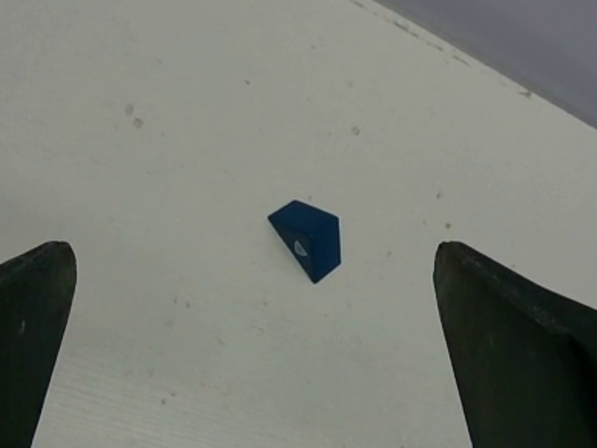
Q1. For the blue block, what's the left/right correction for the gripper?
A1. 2.7 cm to the right to line up with the blue block.

